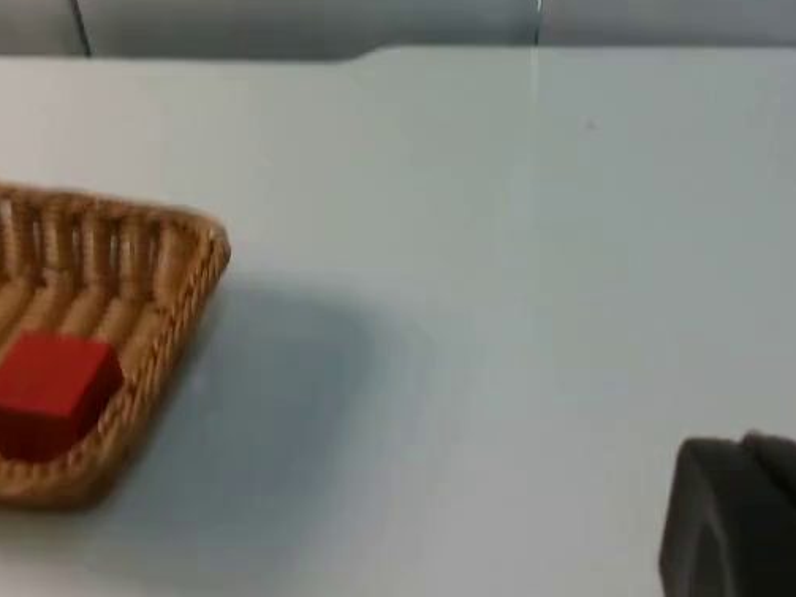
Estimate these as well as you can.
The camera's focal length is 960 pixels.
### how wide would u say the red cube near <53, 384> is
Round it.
About 0.06 meters across.

